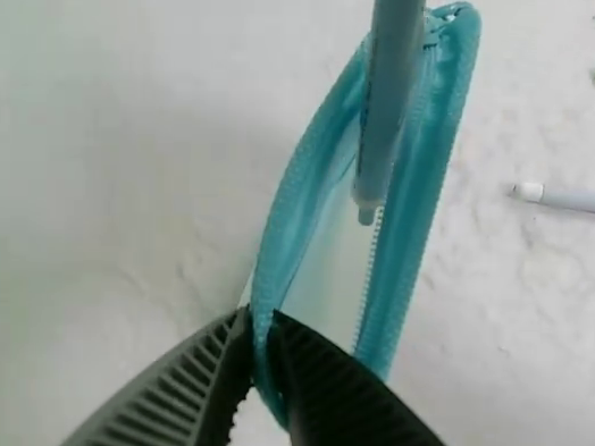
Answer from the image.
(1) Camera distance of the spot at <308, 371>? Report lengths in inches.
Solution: 4.5 in
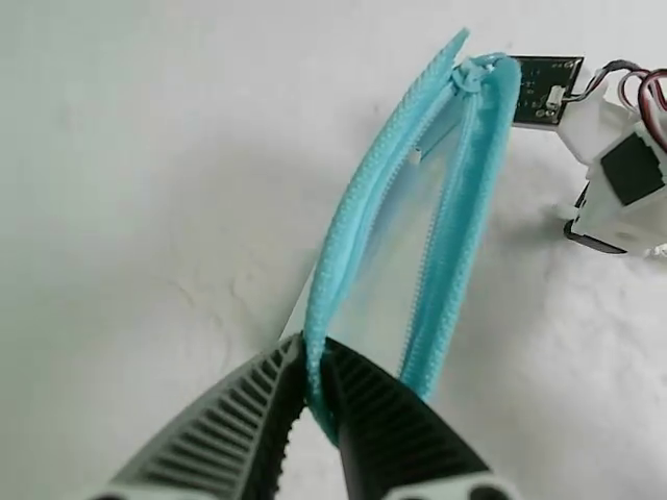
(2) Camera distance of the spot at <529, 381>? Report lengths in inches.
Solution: 11.3 in
